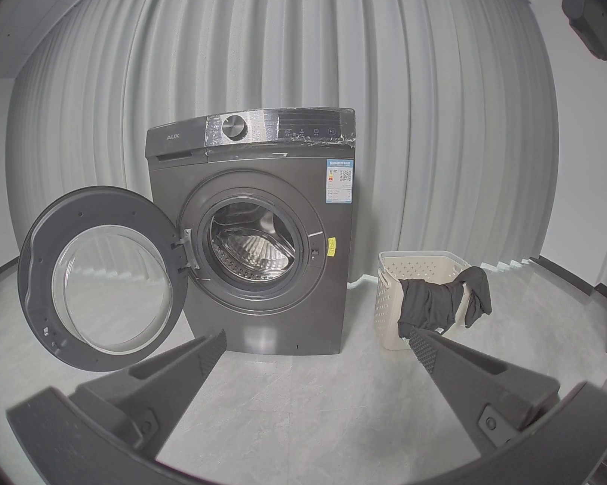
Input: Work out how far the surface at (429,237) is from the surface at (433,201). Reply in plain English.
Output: They're about 23.6 cm apart.
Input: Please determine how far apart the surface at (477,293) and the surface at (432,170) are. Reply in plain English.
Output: Roughly 74.5 cm.
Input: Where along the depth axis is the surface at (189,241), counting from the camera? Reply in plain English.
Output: 55.2 cm from the camera.
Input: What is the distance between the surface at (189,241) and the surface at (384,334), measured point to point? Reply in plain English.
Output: Roughly 79.4 cm in a straight line.
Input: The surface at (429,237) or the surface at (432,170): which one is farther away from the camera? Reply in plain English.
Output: The surface at (429,237), I'd say.
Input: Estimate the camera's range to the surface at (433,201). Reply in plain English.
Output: Its depth is about 105.2 cm.
